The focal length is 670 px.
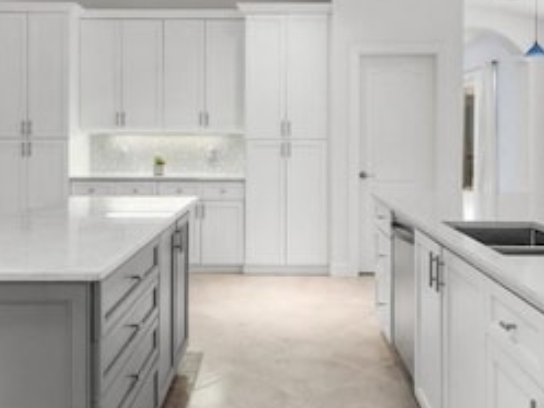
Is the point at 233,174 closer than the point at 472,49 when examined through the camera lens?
Yes

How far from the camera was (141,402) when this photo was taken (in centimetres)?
247

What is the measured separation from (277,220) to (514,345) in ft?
14.3

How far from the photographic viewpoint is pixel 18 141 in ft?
20.2

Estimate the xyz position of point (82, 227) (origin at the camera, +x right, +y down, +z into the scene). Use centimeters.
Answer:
(-73, 8, 263)

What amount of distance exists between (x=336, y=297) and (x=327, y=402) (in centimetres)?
203

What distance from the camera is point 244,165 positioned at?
20.8 feet

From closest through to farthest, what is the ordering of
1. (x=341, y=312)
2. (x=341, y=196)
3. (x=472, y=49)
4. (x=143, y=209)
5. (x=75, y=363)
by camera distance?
(x=75, y=363) → (x=143, y=209) → (x=341, y=312) → (x=341, y=196) → (x=472, y=49)

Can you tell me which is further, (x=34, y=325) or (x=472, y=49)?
(x=472, y=49)

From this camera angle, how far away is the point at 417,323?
2900 millimetres

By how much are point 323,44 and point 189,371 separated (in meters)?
3.26

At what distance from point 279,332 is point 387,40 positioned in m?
2.76

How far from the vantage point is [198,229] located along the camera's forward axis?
6.08 m

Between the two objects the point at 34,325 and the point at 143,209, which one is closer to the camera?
the point at 34,325

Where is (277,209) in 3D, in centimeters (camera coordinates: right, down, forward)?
(6, 3, 599)

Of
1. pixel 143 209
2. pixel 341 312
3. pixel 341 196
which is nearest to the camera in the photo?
pixel 143 209

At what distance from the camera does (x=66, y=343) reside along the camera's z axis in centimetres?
187

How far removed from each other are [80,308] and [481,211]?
182 centimetres

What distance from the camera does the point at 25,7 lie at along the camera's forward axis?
5.99 m

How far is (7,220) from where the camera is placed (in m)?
2.85

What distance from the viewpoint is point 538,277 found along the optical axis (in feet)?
5.21

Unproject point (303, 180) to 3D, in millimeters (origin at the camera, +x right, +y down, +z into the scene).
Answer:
(289, -221, 5936)

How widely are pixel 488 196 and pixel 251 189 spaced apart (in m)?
2.77
